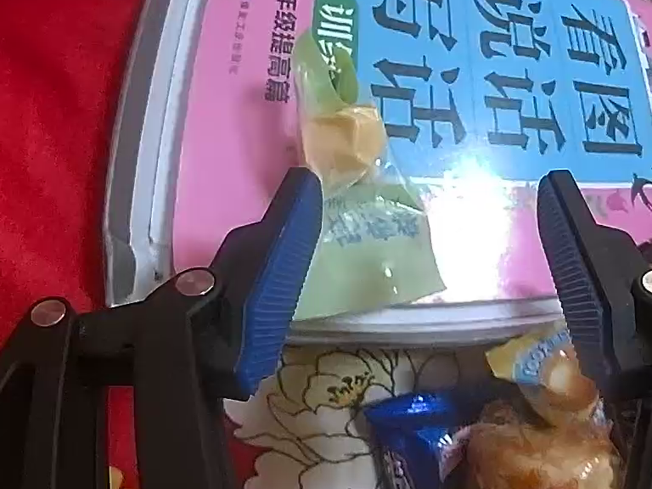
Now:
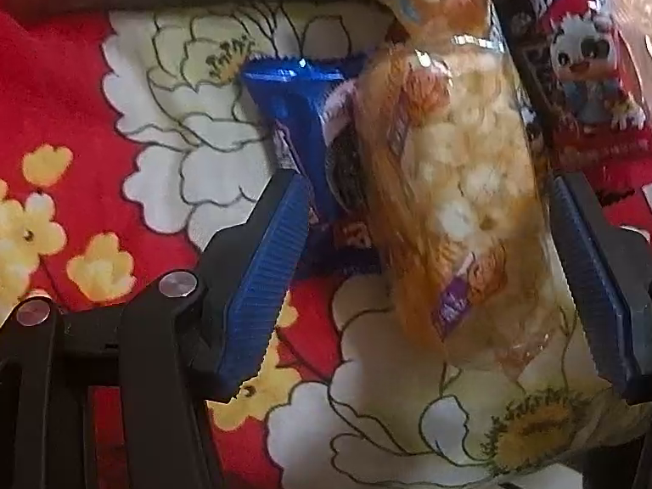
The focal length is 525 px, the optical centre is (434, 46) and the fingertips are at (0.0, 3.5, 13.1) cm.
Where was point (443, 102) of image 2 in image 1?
out of view
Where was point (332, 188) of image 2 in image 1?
out of view
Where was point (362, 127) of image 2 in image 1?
[478, 476]
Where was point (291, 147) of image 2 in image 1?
[407, 475]
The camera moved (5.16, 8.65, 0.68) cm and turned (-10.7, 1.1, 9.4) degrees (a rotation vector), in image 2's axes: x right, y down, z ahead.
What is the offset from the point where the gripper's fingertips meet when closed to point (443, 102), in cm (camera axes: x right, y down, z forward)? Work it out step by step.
In image 1: out of view, so can't triangulate
Estimated depth ≈ 11.7 cm
Right of the camera = (x − centre x) × depth ÷ focal length = (443 − 434) × 11.7 ÷ 525 = 0.2 cm
Down from the camera = (y − centre y) × depth ÷ focal length = (102 − 46) × 11.7 ÷ 525 = 1.2 cm
Offset = (right, down, depth) − fingertips = (0.2, 1.2, 11.7) − (0.0, 3.5, 13.1) = (0.2, -2.3, -1.4) cm
Would closing now pinch that exact spot? no
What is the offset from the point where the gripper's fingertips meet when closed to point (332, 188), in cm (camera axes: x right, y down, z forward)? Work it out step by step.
In image 1: out of view, so can't triangulate
Estimated depth ≈ 14.4 cm
Right of the camera = (x − centre x) × depth ÷ focal length = (332 − 434) × 14.4 ÷ 525 = -2.8 cm
Down from the camera = (y − centre y) × depth ÷ focal length = (188 − 46) × 14.4 ÷ 525 = 3.9 cm
Offset = (right, down, depth) − fingertips = (-2.8, 3.9, 14.4) − (0.0, 3.5, 13.1) = (-2.8, 0.4, 1.3) cm
Would closing now pinch that exact spot? maybe
